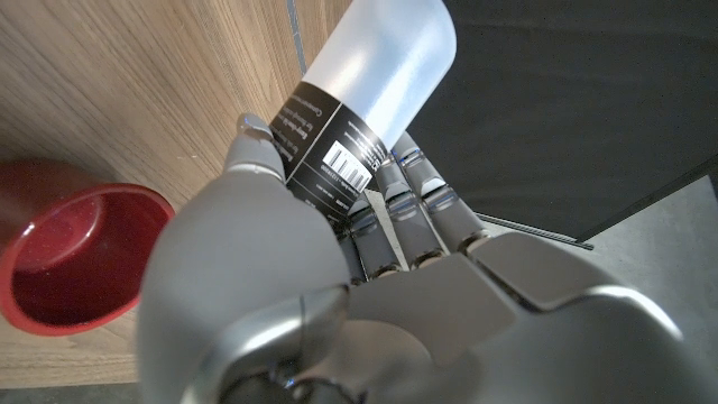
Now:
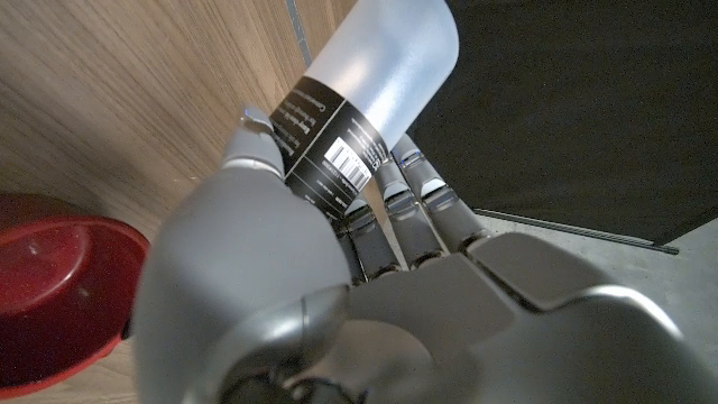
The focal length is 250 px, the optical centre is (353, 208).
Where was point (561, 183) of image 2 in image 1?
[511, 185]
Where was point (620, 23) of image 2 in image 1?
[563, 56]
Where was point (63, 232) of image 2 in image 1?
[81, 203]
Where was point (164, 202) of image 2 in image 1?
[168, 177]
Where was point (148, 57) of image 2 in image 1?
[165, 41]
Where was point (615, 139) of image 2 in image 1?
[554, 152]
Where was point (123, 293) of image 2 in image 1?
[143, 256]
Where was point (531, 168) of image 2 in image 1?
[487, 170]
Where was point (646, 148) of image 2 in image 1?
[576, 161]
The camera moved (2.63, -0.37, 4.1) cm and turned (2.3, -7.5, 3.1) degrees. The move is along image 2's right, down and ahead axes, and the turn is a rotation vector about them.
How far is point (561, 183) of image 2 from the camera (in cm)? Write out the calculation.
Same point in image 1: (511, 185)
Lens distortion: small
With the camera's turn undone = (511, 185) rotated by (-2.3, 7.5, -3.1) degrees = (559, 183)
Shift in x = 559 - 561 = -2 px, too small to triangulate
Depth by eye ~ 73.9 cm
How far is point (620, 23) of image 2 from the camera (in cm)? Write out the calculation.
Same point in image 1: (563, 56)
Lens distortion: small, but non-square pixels can throw off triangulation
Depth by eye ~ 42.0 cm
